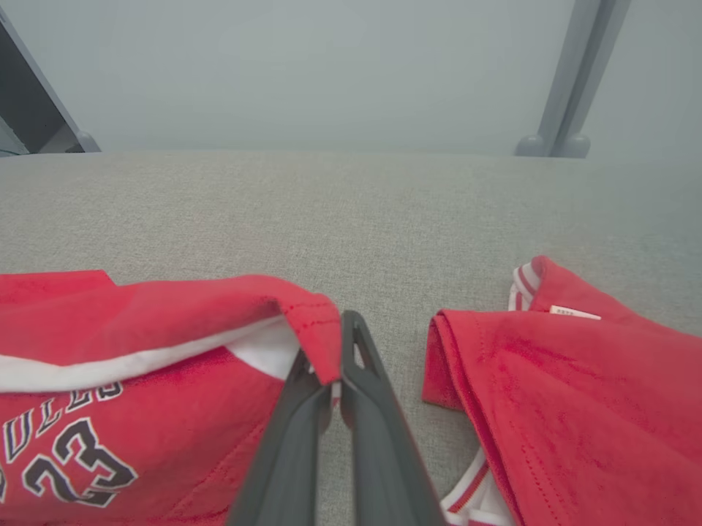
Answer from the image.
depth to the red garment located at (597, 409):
5.7 inches
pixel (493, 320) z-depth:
6.8 inches
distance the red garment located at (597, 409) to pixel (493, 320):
2.1 inches
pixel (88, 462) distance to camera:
4.2 inches
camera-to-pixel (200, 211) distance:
12.8 inches
